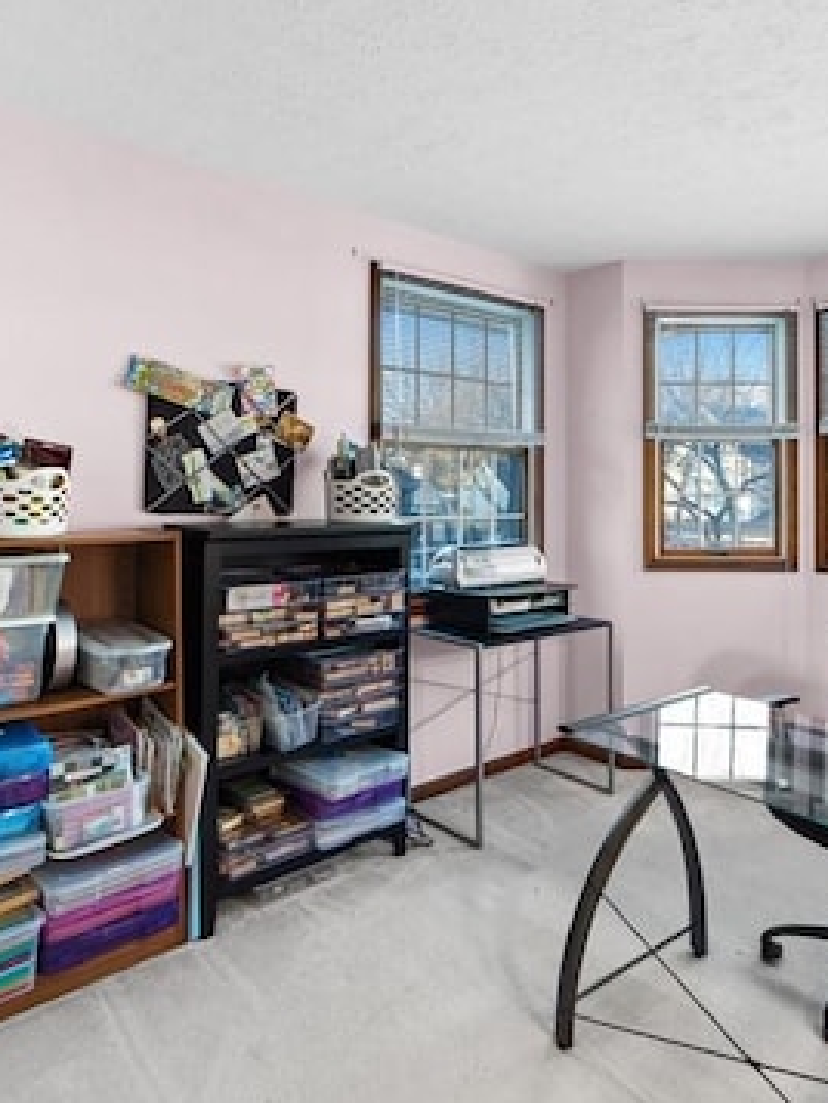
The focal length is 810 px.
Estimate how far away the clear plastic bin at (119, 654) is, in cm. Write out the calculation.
Edge pixels: (77, 658), (172, 658)
Actual size ≈ 26.4 cm
Size in pixels = 172 − 77 = 95 px
Depth = focal length × actual size ÷ size in pixels = 810 × 26.4 ÷ 95 = 225.1 cm
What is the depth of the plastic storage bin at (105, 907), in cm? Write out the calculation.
Edge pixels: (42, 911), (182, 903)
Actual size ≈ 38.3 cm
Size in pixels = √((182 − 42)² + (911 − 903)²) = 140 px
Depth = focal length × actual size ÷ size in pixels = 810 × 38.3 ÷ 140 = 221.6 cm
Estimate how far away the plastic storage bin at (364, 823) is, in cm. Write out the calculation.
Edge pixels: (312, 838), (406, 811)
Actual size ≈ 33.5 cm
Size in pixels = √((406 − 312)² + (838 − 811)²) = 98 px
Depth = focal length × actual size ÷ size in pixels = 810 × 33.5 ÷ 98 = 276.9 cm
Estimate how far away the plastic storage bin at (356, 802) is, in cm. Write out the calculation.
Edge pixels: (293, 802), (405, 795)
Actual size ≈ 38.2 cm
Size in pixels = √((405 − 293)² + (802 − 795)²) = 112 px
Depth = focal length × actual size ÷ size in pixels = 810 × 38.2 ÷ 112 = 276.3 cm
